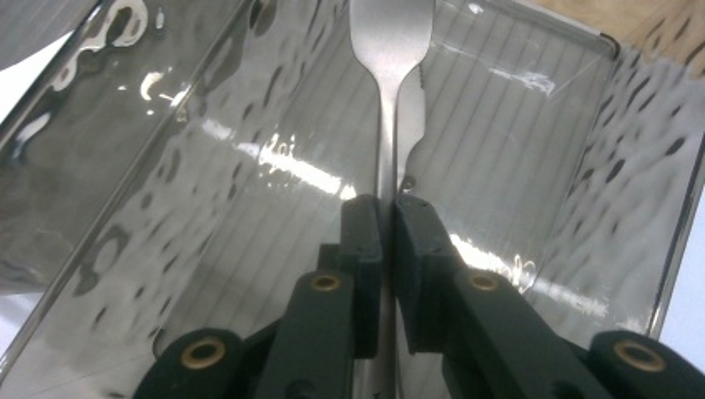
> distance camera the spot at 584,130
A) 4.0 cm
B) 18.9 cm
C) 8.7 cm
B) 18.9 cm
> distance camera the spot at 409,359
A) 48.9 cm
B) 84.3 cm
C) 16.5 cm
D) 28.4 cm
C) 16.5 cm
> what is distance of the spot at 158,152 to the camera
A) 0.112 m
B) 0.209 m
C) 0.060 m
A) 0.112 m
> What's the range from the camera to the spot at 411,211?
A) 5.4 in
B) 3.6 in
B) 3.6 in
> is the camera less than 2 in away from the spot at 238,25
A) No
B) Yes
A) No
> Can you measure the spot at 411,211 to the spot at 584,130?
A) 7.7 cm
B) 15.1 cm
B) 15.1 cm
